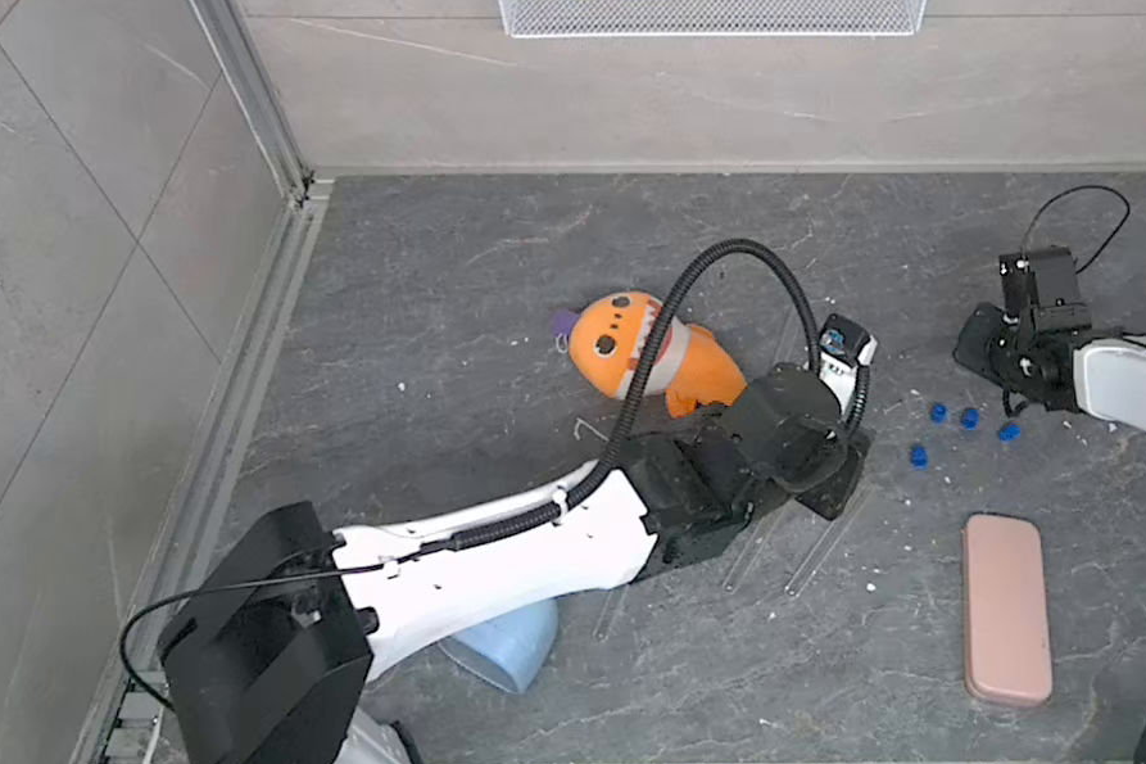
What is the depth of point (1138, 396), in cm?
65.5
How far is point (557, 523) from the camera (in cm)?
52.5
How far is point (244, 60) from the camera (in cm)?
109.9
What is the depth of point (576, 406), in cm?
101.7
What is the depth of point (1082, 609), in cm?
87.7
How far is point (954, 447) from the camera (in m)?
0.98
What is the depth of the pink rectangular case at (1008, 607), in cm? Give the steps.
Real size ≈ 16.5 cm
Endpoints: (1008, 515), (1008, 699)
Apparent size = 699 - 515 = 184 px
Focal length ≈ 930 px
Distance = focal length · real size / apparent size = 930 · 16.5 / 184 = 83.4 cm
